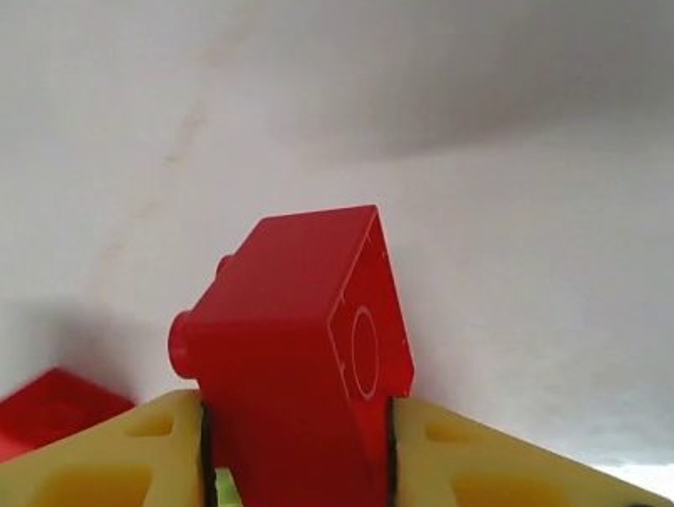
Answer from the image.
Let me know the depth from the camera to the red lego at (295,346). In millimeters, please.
77 millimeters

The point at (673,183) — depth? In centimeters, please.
13.0 centimeters

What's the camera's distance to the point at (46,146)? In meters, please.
0.173 meters

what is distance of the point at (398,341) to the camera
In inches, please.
4.1 inches

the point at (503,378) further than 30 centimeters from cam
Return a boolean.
false

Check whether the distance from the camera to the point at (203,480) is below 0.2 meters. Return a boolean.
true

